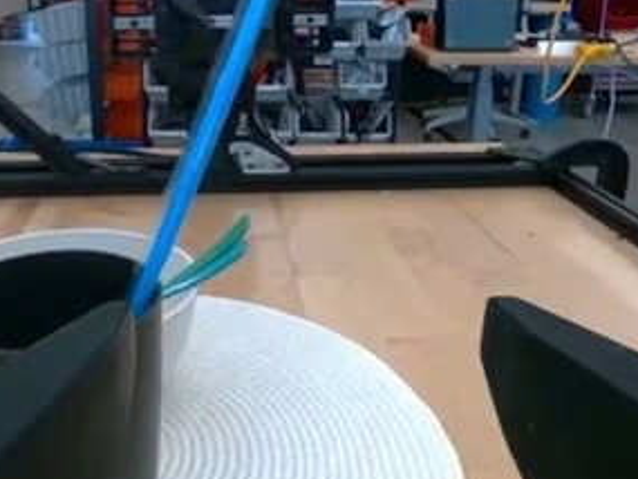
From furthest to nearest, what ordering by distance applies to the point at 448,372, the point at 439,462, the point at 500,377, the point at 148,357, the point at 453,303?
the point at 453,303 > the point at 448,372 > the point at 439,462 > the point at 148,357 > the point at 500,377

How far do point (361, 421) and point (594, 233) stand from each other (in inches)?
14.59

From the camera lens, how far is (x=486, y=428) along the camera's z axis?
0.400m

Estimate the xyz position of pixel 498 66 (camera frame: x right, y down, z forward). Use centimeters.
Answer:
(54.4, -53.7, 228.1)

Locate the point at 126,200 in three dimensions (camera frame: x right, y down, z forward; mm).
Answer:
(-197, -40, 721)

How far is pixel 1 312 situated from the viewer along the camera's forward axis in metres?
0.253

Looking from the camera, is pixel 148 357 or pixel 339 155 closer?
pixel 148 357

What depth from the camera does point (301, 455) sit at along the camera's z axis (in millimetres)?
368

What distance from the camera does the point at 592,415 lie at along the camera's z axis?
0.275 ft

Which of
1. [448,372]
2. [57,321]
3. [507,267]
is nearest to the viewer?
[57,321]

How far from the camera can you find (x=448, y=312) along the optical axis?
521 millimetres

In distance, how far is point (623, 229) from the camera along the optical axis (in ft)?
2.196

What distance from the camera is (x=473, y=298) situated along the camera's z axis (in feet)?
1.777

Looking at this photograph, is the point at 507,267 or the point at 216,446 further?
the point at 507,267

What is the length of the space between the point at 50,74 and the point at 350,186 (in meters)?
2.503

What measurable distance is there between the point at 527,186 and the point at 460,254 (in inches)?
8.46

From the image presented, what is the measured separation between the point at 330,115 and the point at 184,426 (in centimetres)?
206.0

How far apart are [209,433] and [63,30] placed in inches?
107.58

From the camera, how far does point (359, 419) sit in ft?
1.299

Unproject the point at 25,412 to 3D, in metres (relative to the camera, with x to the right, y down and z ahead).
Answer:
(-0.028, 0.017, 0.067)

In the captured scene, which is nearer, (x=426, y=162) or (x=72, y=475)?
(x=72, y=475)

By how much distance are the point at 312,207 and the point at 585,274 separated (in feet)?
0.836

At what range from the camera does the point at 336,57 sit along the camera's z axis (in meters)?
2.280
